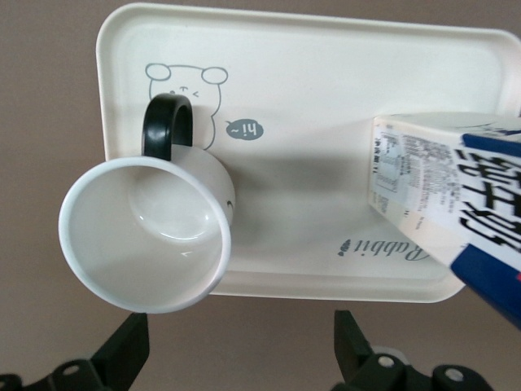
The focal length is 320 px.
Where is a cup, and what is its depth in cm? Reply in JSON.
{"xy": [145, 220], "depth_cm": 26.2}
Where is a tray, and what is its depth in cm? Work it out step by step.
Location: (286, 90)
Edges: (292, 296), (313, 16)
Span in pixels = √((313 - 292)² + (296 - 16)²) = 281 px
Actual span ≈ 22.1 cm
Distance from the camera = focal length · actual span / span in pixels = 320 · 22.1 / 281 = 25.2 cm
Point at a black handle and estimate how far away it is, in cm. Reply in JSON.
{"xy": [168, 120], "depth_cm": 17.2}
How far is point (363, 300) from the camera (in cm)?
27.6
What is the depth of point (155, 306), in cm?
19.1
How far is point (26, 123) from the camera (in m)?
0.240
